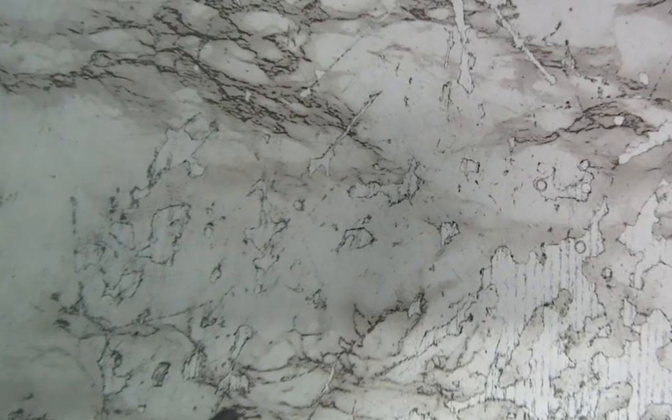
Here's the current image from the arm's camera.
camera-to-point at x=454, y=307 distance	0.183 m
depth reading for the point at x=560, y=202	0.178 m
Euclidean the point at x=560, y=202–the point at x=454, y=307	0.064 m
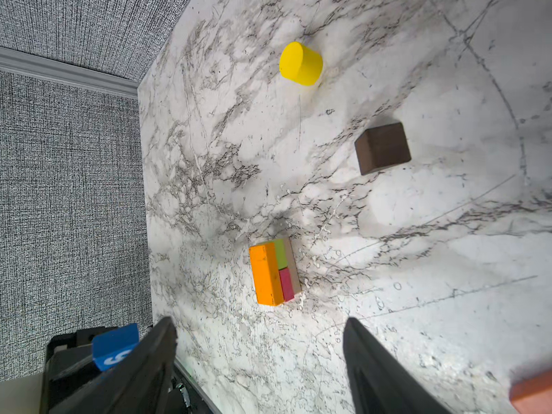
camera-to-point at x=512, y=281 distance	0.149 m
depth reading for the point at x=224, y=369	0.400 m
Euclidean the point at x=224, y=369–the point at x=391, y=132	0.422 m
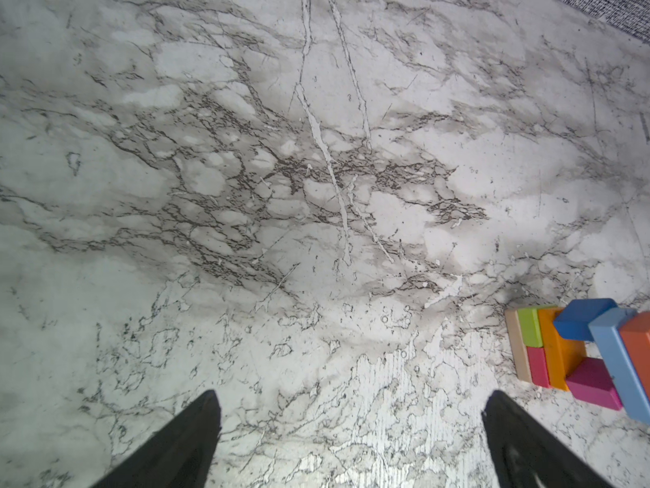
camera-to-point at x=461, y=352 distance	0.225 m
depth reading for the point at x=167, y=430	0.076 m
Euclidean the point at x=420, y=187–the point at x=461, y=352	0.144 m
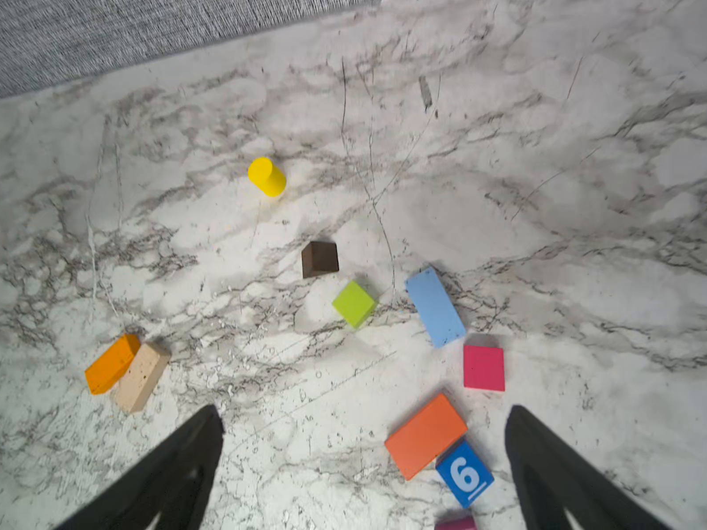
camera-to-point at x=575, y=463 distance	0.068 m
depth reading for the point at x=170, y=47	0.492 m
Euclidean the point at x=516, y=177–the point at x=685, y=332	0.167 m
